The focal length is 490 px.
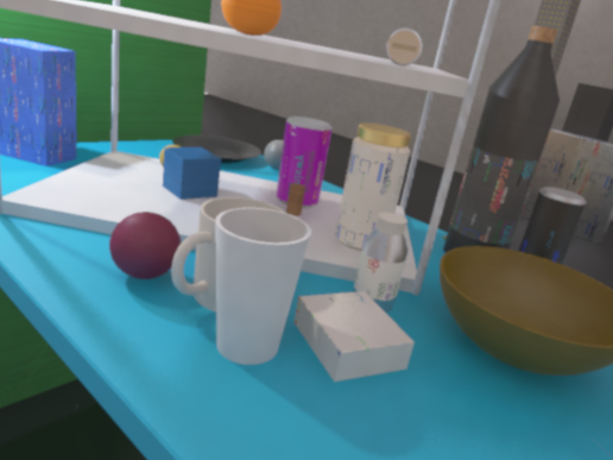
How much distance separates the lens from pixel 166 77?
1096 millimetres

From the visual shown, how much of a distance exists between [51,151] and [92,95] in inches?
10.80

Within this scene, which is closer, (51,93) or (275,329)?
(275,329)

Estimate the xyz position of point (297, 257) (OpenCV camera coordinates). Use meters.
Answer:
(-0.006, 0.021, 0.371)

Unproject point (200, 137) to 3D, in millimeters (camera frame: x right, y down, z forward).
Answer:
(-220, -192, 1039)

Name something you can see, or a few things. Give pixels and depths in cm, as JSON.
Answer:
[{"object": "ball", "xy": [144, 245], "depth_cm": 46.5}, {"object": "block", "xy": [190, 172], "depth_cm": 67.2}, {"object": "plate", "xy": [220, 146], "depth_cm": 103.7}, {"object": "jar", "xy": [372, 181], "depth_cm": 57.5}]

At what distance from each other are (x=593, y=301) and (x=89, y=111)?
0.940 metres

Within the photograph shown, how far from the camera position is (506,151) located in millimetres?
607

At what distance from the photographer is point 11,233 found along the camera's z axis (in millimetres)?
548

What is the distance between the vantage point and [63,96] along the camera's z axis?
763mm

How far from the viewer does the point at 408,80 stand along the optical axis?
19.14 inches

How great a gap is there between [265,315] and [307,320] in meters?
0.070

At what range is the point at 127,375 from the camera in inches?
14.54

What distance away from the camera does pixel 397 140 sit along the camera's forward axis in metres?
0.561

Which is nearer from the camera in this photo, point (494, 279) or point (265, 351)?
point (265, 351)

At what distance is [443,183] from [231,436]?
0.327 metres

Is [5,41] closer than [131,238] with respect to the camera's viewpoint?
No

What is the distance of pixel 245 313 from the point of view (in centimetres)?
37.8
